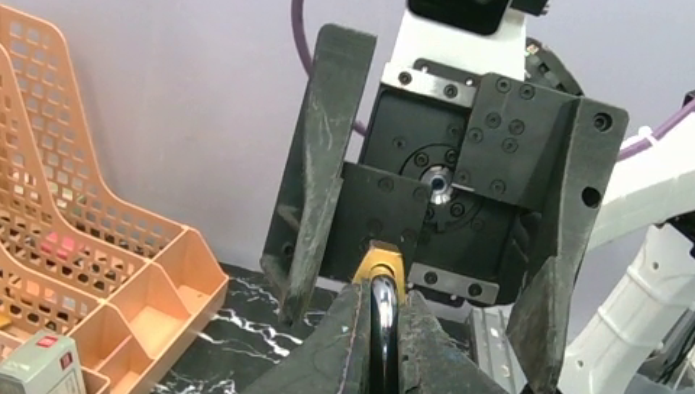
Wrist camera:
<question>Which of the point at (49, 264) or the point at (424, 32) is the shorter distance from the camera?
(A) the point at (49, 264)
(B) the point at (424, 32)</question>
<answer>(B) the point at (424, 32)</answer>
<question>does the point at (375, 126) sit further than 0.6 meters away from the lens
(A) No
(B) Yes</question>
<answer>(A) No</answer>
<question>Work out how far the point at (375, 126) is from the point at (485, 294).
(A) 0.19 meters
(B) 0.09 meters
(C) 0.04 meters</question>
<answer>(B) 0.09 meters</answer>
